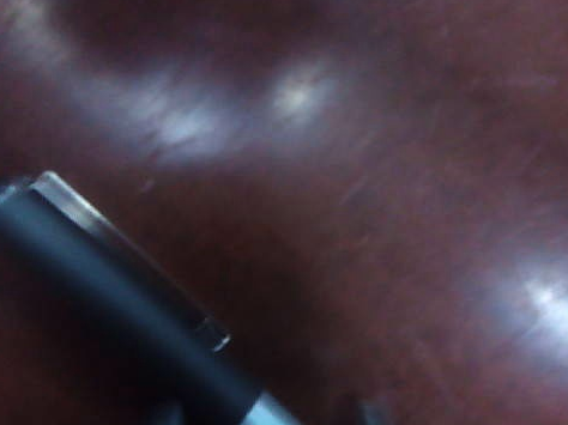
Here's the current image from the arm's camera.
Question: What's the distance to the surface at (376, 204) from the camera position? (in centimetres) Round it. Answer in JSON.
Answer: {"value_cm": 11}

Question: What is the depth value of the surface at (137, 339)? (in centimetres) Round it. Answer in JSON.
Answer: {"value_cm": 10}

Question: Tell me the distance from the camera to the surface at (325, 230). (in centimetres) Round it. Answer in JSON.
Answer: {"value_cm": 11}

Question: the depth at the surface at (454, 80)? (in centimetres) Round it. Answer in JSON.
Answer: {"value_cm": 11}

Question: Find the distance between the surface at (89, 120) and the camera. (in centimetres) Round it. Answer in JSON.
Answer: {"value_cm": 10}

